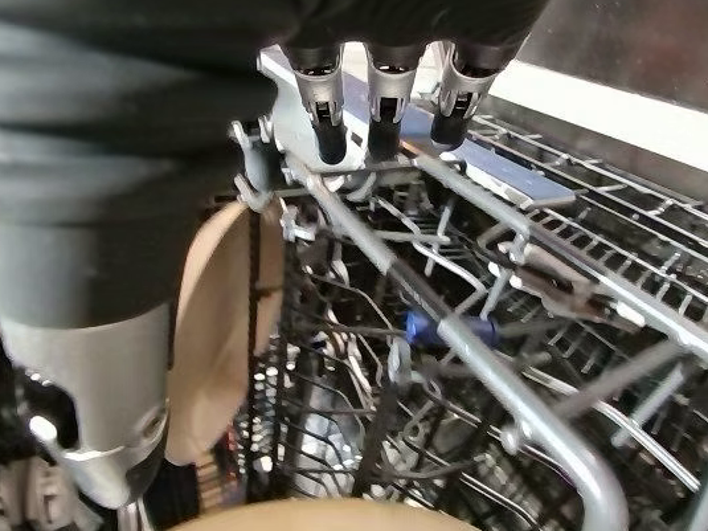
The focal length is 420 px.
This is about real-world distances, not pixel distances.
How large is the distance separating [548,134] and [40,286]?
0.56 m

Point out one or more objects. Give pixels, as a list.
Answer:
- pulled-out wire dishwasher rack (592, 352)
- tan plate (213, 339)

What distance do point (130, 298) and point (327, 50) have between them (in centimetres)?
9.2

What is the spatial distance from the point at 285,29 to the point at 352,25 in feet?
0.07

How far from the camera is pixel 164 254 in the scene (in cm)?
6.6

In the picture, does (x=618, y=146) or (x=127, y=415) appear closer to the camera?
(x=127, y=415)

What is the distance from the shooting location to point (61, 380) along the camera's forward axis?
0.235 ft

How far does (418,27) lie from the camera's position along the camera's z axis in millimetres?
80

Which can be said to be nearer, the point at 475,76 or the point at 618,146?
the point at 475,76

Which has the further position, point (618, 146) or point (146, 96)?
point (618, 146)

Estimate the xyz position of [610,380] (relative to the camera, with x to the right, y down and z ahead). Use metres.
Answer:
(0.093, 0.042, 0.156)

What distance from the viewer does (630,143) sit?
436 millimetres

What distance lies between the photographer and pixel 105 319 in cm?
6.7

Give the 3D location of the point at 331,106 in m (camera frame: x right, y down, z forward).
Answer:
(-0.009, -0.060, 0.160)

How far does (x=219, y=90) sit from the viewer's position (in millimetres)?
56

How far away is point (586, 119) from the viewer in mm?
474

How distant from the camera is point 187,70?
0.171 ft

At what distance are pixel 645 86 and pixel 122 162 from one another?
499 mm
